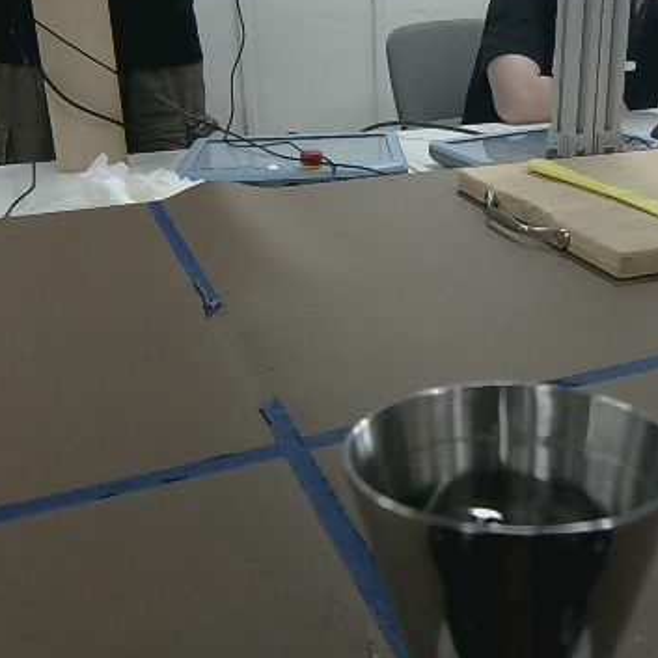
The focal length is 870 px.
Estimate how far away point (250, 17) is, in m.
2.53
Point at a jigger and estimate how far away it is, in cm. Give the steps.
Location: (489, 616)
Endpoints: (373, 551), (653, 551)
Apparent span = 653 - 373 = 280 px
Physical span: about 5.8 cm
Distance from the camera = focal length * physical span / apparent span = 870 * 5.8 / 280 = 18.0 cm
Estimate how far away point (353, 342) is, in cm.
44.3
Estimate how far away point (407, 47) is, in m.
2.10
